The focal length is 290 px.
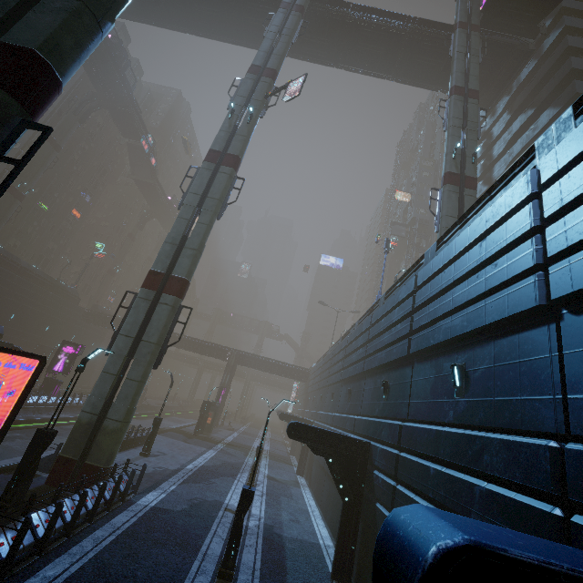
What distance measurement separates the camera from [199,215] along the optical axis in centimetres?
1706

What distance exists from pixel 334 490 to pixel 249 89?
88.8 feet

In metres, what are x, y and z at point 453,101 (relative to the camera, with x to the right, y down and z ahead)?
(12.23, -14.36, 22.05)

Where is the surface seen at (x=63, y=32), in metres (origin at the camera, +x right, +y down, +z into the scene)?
(-4.64, -5.27, 5.93)

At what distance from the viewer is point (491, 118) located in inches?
1335

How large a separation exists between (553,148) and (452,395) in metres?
6.66

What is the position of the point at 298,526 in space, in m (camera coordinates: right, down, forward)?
(0.36, 12.28, 15.26)

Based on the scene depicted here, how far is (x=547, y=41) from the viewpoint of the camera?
27094 millimetres

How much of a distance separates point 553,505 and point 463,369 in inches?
137

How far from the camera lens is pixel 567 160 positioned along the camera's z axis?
5879 mm

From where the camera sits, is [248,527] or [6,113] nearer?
[6,113]

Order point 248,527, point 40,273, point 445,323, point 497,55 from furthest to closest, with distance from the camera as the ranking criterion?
1. point 40,273
2. point 497,55
3. point 248,527
4. point 445,323

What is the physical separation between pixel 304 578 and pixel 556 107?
35.5 meters

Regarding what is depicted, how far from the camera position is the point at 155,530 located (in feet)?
36.0

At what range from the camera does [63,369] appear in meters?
29.8

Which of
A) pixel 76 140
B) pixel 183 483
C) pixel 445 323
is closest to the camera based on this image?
pixel 445 323

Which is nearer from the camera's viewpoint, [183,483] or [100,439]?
[100,439]

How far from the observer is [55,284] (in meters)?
42.5

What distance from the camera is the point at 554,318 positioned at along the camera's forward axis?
5496mm

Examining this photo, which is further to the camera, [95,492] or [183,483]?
[183,483]

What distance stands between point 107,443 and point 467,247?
52.2ft

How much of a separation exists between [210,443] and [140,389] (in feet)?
71.1

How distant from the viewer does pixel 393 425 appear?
35.2 ft
